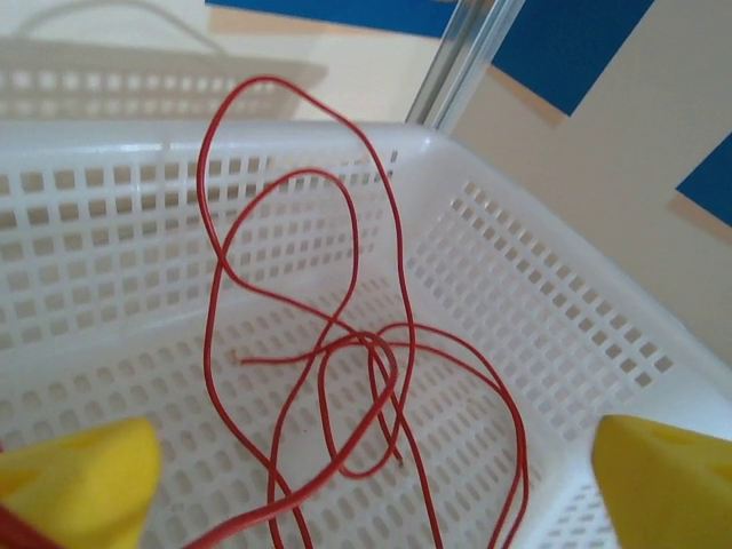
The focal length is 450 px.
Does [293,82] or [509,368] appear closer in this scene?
[509,368]

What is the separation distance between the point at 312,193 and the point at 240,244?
0.052 m

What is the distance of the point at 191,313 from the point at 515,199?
8.26 inches

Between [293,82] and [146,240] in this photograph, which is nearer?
[146,240]

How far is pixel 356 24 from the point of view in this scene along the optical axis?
348mm

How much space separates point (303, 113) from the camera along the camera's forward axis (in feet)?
1.234

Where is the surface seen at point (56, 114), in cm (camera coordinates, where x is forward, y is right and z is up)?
(24.4, -17.0, 8.7)

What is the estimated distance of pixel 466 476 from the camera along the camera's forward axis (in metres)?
0.243

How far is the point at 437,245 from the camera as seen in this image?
32.0cm

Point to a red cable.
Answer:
(395, 353)

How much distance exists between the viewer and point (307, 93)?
14.20 inches

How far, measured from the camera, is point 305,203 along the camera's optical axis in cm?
26.8

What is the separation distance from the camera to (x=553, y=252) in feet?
0.922

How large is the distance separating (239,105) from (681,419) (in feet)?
1.102

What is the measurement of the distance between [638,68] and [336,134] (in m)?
0.284

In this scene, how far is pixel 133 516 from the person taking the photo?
87 millimetres

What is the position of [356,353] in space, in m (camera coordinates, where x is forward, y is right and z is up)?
(0.275, -0.006, -0.049)

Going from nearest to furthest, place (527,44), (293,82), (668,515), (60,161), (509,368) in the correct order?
(668,515) < (60,161) < (509,368) < (293,82) < (527,44)
